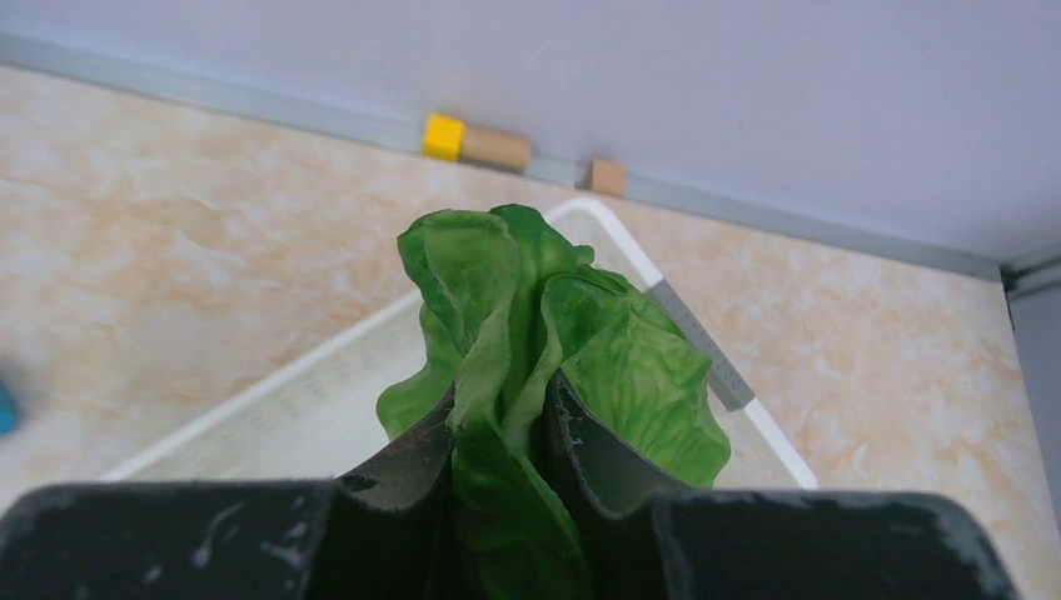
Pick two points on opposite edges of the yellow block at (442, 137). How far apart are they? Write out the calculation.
True size ≈ 3.0 cm
Opposite edges: (439, 157), (447, 117)
Size in pixels = sqrt((447 - 439)^2 + (157 - 117)^2) = 41 px
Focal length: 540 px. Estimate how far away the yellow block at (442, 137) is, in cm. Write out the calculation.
Depth = focal length * true size / size in pixels = 540 * 3.0 / 41 = 39.5 cm
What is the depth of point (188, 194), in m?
0.330
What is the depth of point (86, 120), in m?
0.328
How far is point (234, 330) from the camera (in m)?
0.312
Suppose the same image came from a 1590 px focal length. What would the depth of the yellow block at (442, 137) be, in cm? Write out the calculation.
Depth = focal length * true size / size in pixels = 1590 * 3.0 / 41 = 116.3 cm
